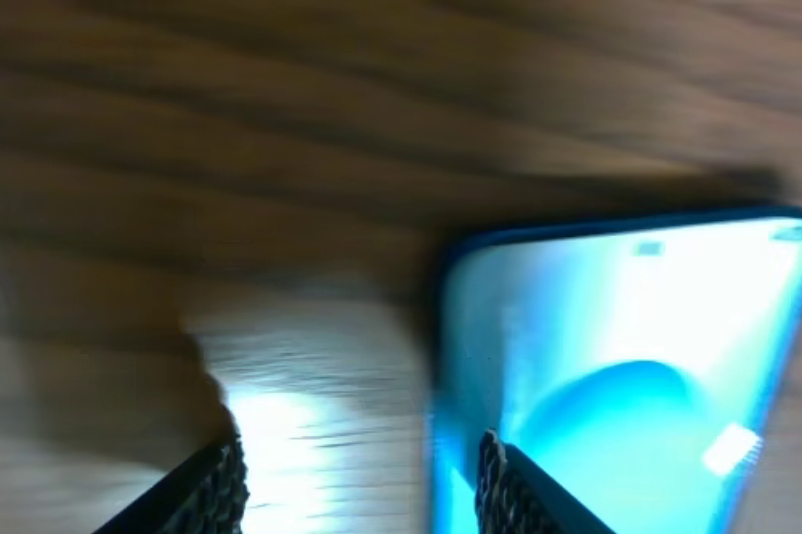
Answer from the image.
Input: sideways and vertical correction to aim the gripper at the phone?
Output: Right 4.9 centimetres, then up 2.4 centimetres.
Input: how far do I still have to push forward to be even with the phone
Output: Approximately 1.4 centimetres.
